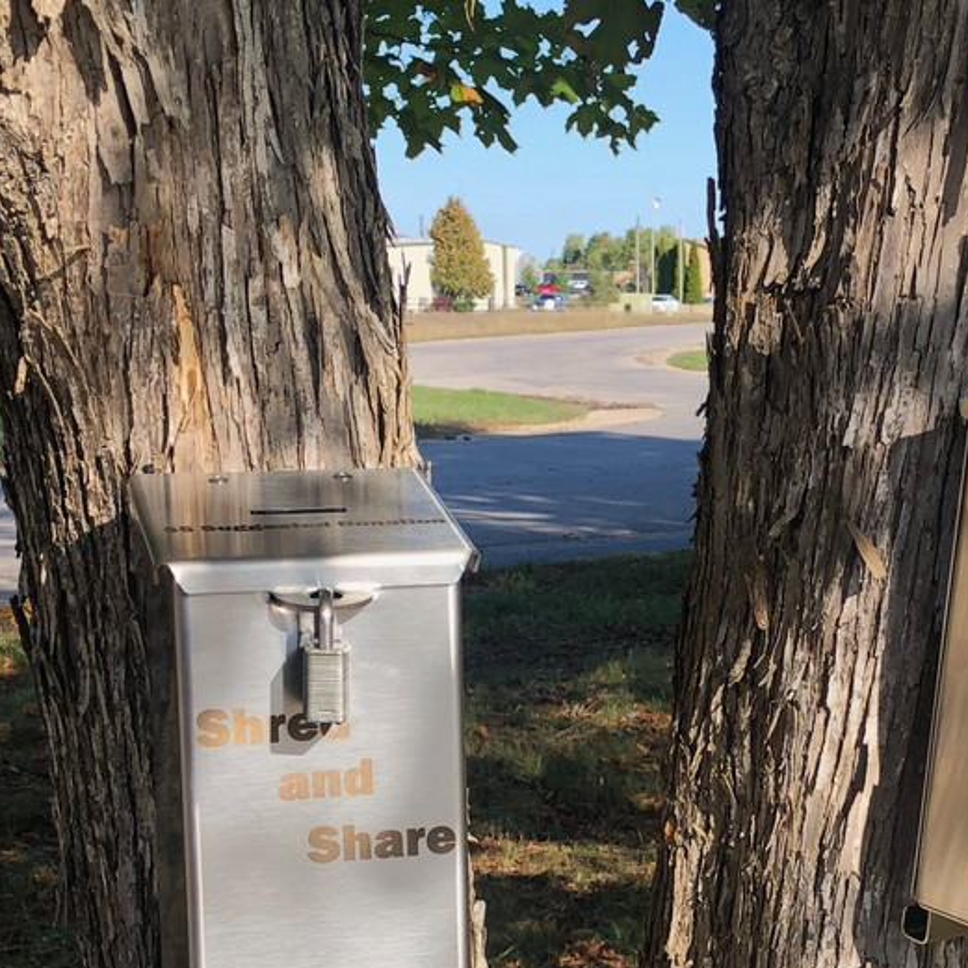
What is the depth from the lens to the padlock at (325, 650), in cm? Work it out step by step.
Edge pixels: (326, 589), (325, 727)
Real size across the line of sight ≈ 11.6 cm
Apparent size = √((326 − 325)² + (727 − 589)²) = 138 px
Focal length ≈ 1750 px
Distance = focal length × real size / apparent size = 1750 × 11.6 / 138 = 147.1 cm
